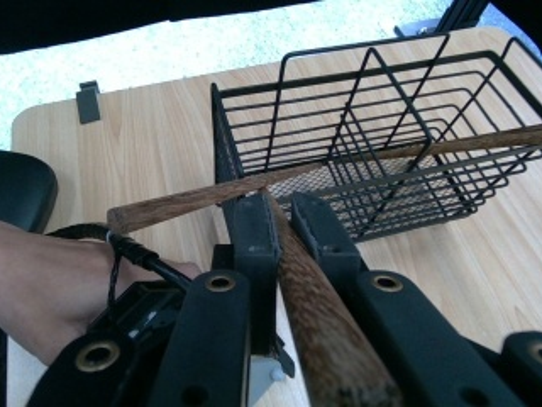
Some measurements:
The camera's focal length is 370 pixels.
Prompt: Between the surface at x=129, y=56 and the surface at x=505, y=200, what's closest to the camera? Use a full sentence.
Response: Of the two, the surface at x=129, y=56 and the surface at x=505, y=200, the one nearest the camera is the surface at x=505, y=200.

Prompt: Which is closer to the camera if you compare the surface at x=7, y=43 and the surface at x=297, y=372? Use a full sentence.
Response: When the surface at x=7, y=43 and the surface at x=297, y=372 are compared by distance to the camera, the closer is the surface at x=297, y=372.

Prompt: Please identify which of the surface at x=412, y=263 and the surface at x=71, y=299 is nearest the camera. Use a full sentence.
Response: Between the surface at x=71, y=299 and the surface at x=412, y=263, the nearer to the camera turns out to be the surface at x=71, y=299.

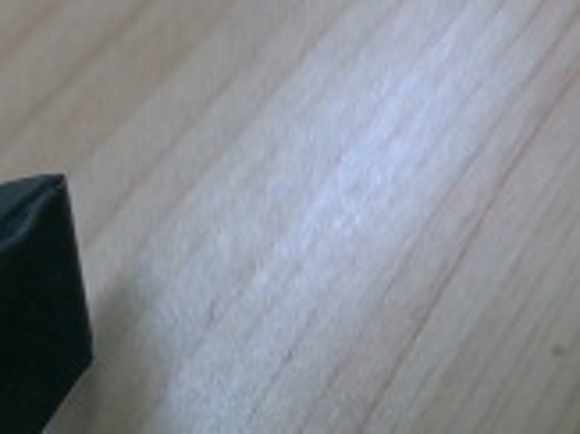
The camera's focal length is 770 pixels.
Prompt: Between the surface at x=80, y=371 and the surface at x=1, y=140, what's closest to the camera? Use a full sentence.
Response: Of the two, the surface at x=80, y=371 and the surface at x=1, y=140, the one nearest the camera is the surface at x=80, y=371.

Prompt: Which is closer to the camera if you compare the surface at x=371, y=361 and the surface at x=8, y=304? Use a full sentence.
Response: When the surface at x=371, y=361 and the surface at x=8, y=304 are compared by distance to the camera, the closer is the surface at x=8, y=304.

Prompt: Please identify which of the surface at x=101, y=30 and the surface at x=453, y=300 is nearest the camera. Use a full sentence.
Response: Between the surface at x=453, y=300 and the surface at x=101, y=30, the nearer to the camera turns out to be the surface at x=453, y=300.

